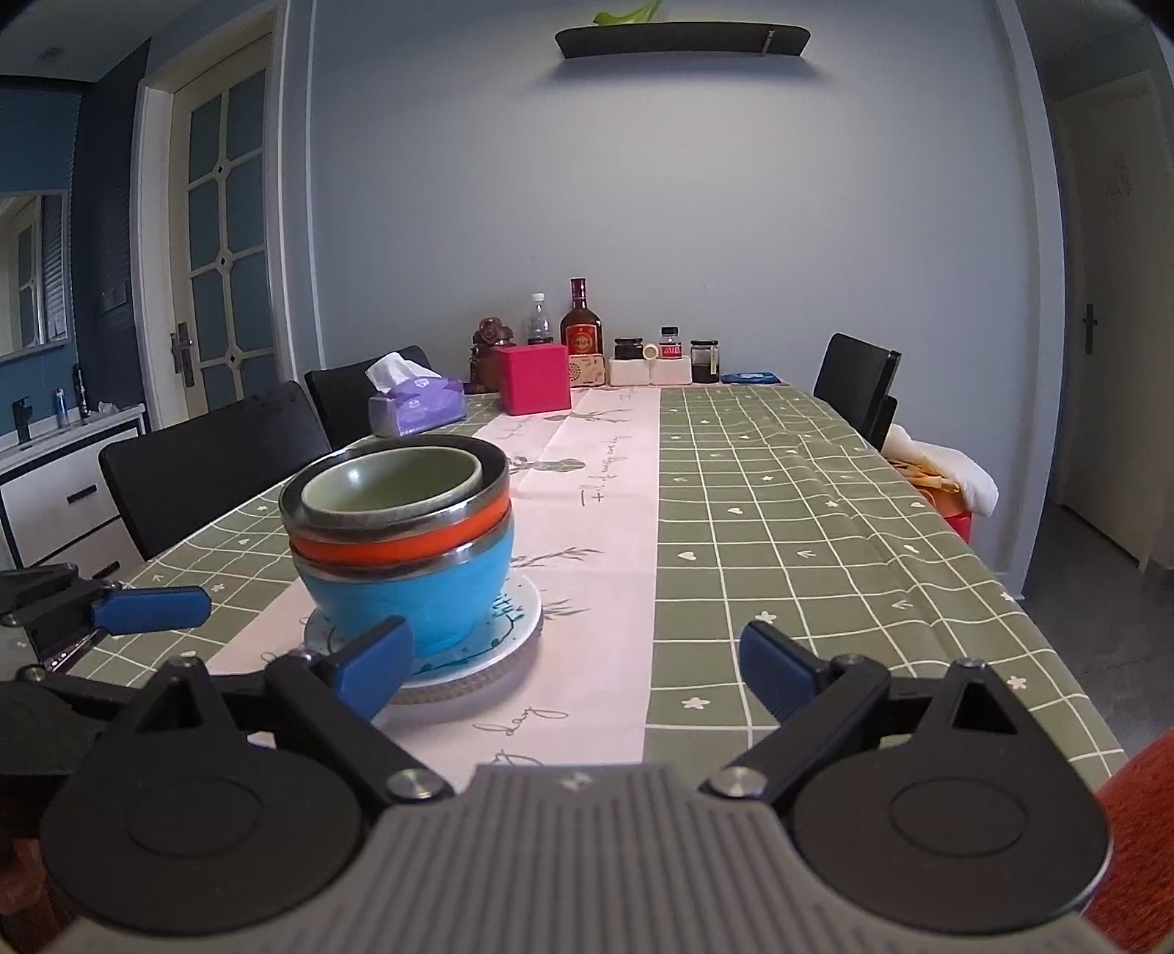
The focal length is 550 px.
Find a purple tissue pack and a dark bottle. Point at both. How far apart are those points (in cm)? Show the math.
Purple tissue pack: at (417, 405), depth ≈ 89.3 cm
Dark bottle: at (580, 329), depth ≈ 124.3 cm
Offset in the image plane ≈ 36.1 cm
Depth offset = 124.3 - 89.3 = 35.0 cm
Total distance = √(offset in the image plane² + depth offset²) = √(36.1² + 35.0²) = 50.3 cm
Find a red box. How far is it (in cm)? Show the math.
Position in the image: (536, 372)
Opposite edges: (500, 382), (568, 375)
Span in the image = √((568 - 500)² + (382 - 375)²) = 68 px
Physical span ≈ 12.6 cm
Depth = focal length · physical span / span in the image = 550 · 12.6 / 68 = 101.9 cm
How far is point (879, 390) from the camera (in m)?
0.71
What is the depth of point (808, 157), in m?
1.07
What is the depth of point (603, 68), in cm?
106.4
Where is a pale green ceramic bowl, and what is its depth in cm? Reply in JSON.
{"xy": [385, 488], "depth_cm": 31.4}
